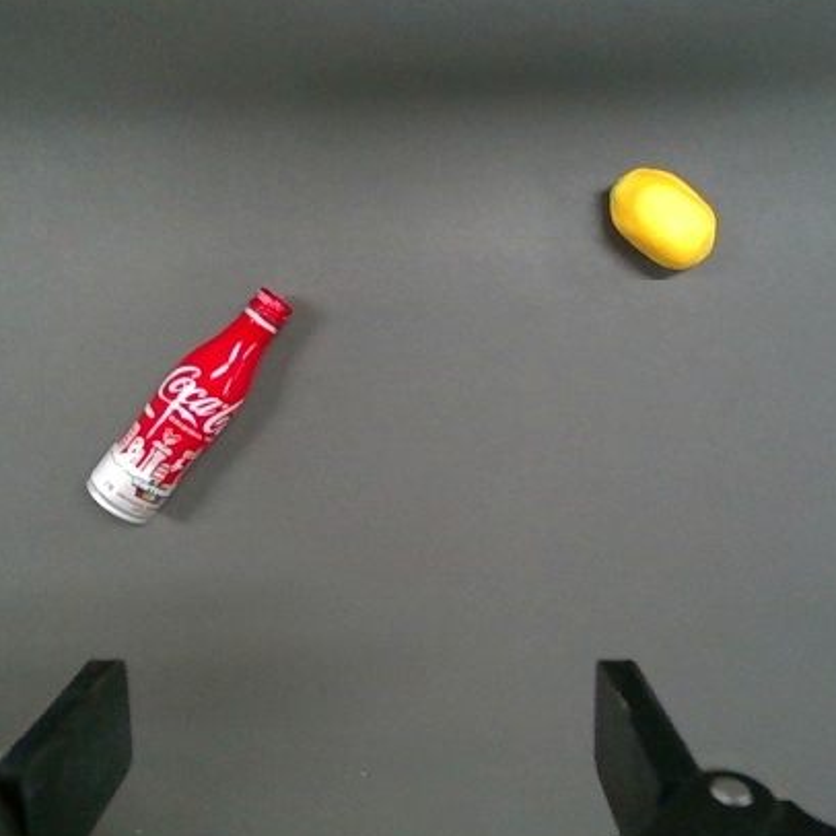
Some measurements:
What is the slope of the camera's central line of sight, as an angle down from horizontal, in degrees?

85

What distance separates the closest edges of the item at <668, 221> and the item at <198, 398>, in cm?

24

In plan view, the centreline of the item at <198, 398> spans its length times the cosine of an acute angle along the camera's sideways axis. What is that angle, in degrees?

50

